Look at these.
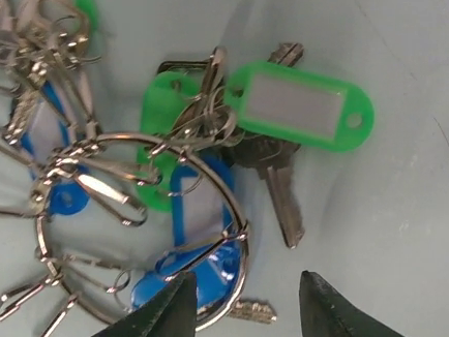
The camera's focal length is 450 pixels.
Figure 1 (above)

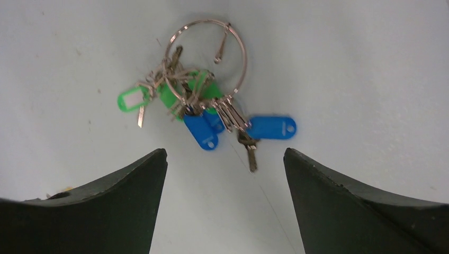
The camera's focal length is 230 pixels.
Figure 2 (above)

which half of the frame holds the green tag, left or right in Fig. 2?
left
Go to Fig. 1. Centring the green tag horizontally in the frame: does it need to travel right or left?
left
